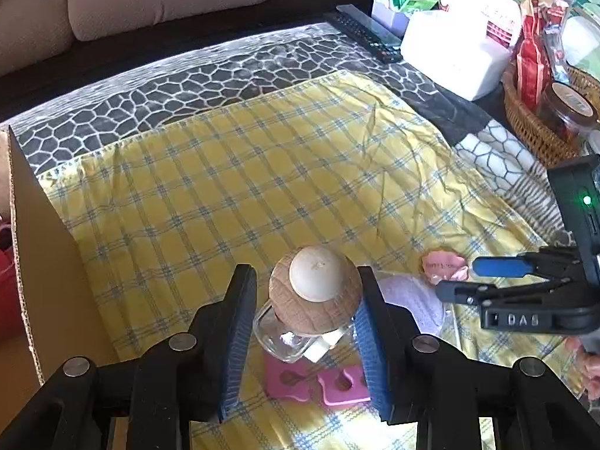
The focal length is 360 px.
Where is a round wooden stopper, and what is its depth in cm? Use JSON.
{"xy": [332, 309], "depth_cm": 10.3}
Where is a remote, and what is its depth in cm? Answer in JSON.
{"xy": [361, 28], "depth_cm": 63.8}
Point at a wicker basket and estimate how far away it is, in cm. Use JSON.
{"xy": [550, 150], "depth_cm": 41.1}
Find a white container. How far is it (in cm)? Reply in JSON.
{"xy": [446, 44], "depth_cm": 53.2}
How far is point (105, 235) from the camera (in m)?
0.315
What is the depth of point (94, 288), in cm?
27.7
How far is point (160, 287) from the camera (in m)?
0.290
